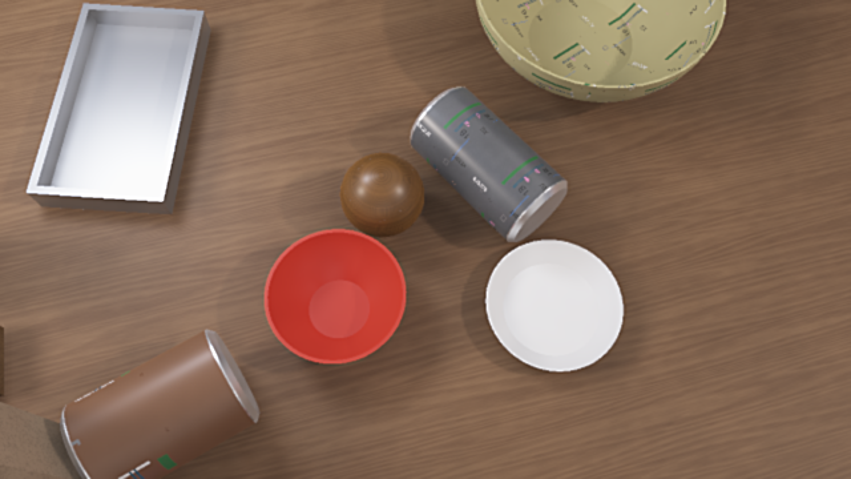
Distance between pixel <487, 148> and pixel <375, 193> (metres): 0.093
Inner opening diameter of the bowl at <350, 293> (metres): 0.099
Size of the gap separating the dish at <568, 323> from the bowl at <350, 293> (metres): 0.065
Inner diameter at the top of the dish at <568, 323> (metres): 0.103
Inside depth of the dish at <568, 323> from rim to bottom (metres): 0.014
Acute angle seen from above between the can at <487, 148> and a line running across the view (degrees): 48
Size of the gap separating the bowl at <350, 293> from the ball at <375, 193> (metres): 0.005
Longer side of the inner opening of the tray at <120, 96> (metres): 0.177
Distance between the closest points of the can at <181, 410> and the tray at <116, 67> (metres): 0.122
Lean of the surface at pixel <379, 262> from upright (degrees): 33
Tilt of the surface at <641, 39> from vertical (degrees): 58
